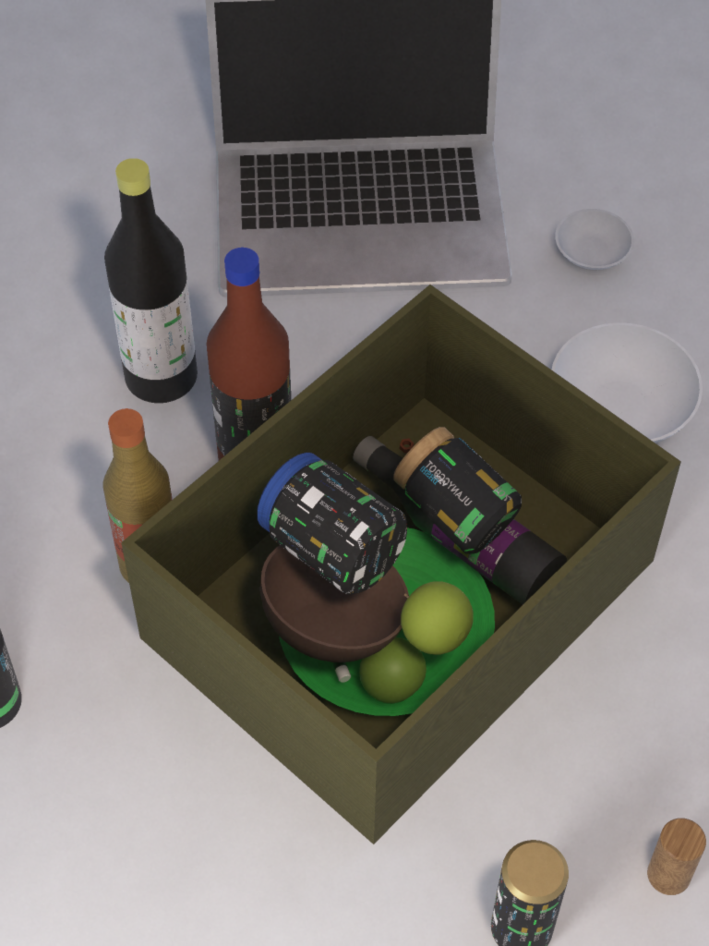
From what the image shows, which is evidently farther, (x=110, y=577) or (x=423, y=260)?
(x=423, y=260)

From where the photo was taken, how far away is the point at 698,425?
1799 millimetres

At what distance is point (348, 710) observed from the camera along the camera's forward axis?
1.611 m

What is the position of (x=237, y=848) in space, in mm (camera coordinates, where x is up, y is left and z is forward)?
(-329, 102, 1539)

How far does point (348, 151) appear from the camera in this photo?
78.65 inches

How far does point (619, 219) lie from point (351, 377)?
1.458ft

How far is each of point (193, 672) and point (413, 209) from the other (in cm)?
62.3

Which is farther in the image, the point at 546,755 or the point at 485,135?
the point at 485,135

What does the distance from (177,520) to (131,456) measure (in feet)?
0.236

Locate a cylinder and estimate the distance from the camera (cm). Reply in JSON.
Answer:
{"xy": [676, 856], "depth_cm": 145.2}

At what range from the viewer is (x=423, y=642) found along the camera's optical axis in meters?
1.512

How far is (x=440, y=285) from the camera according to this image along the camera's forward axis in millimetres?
1891

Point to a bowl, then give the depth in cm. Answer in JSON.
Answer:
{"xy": [634, 376], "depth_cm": 182.8}

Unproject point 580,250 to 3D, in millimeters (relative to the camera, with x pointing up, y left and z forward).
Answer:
(243, -247, 1925)

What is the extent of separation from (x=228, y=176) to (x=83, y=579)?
532 millimetres

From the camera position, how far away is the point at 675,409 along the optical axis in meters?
1.792

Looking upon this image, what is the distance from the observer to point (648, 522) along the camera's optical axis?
160.6 cm

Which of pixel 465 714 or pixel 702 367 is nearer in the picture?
pixel 465 714

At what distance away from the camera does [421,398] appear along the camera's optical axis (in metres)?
1.808
